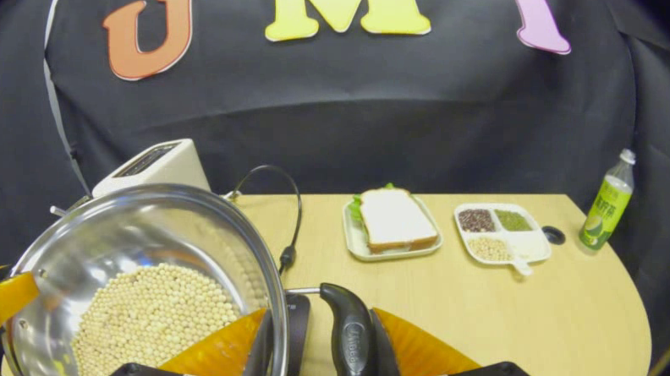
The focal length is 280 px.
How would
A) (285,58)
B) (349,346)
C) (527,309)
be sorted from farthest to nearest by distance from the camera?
1. (285,58)
2. (527,309)
3. (349,346)

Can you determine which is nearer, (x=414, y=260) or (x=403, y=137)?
(x=414, y=260)

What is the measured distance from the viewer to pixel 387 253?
0.38 metres

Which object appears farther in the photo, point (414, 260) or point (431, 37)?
point (431, 37)

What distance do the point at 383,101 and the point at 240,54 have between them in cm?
34.6

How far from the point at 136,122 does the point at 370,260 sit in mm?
695

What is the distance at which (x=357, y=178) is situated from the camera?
66.8 cm

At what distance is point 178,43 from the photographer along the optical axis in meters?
0.48

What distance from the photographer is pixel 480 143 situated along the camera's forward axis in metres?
0.60

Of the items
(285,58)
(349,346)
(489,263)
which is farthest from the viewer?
(285,58)

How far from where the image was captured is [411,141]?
2.007 ft

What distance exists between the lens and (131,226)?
21.5 centimetres

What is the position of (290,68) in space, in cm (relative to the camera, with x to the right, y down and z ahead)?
(-9.4, -30.7, 54.8)

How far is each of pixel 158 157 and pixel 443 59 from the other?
622mm

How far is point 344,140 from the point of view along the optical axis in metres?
0.62

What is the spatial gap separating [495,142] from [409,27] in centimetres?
37.1

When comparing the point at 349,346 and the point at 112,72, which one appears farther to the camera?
the point at 112,72

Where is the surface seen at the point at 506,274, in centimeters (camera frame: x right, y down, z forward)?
(25.9, 13.8, 32.8)

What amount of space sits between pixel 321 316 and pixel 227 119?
1.741 feet

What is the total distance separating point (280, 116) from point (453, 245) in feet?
1.55

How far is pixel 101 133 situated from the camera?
1.880 ft

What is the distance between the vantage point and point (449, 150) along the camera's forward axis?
0.61m

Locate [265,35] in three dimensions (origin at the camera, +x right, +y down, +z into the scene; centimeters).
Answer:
(-14.8, -39.4, 50.9)
